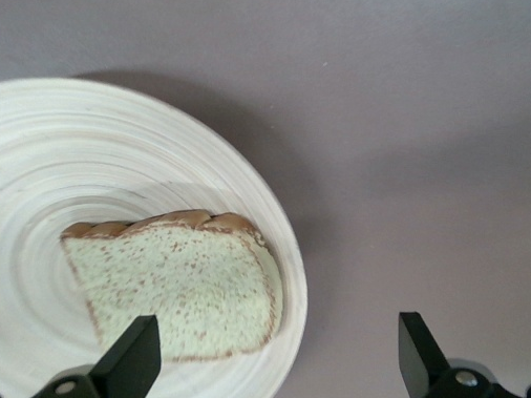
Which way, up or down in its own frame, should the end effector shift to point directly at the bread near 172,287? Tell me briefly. It's down.
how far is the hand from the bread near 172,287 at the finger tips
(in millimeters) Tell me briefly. About 131 millimeters.
